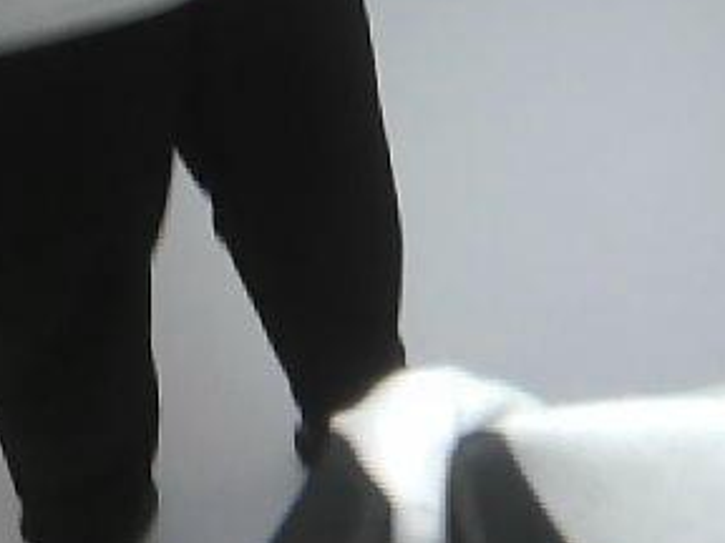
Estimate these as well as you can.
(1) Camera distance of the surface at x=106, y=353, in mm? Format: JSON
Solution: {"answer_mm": 1124}
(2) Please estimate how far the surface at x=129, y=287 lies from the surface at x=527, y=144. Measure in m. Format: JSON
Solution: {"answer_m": 0.863}
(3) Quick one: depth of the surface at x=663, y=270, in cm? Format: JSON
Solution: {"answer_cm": 157.3}
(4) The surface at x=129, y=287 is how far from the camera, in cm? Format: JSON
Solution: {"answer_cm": 108.6}
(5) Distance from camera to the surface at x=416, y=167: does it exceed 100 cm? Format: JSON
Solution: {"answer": true}
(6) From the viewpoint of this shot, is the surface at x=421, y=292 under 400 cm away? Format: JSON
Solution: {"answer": true}
